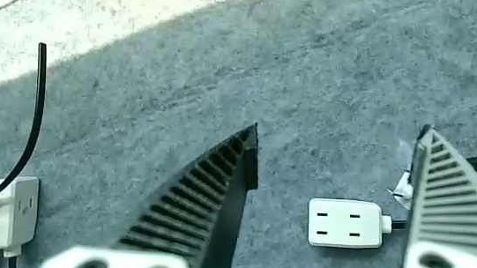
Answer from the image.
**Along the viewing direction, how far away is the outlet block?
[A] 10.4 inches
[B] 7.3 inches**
A

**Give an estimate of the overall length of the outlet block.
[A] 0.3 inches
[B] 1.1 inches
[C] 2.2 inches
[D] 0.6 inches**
C

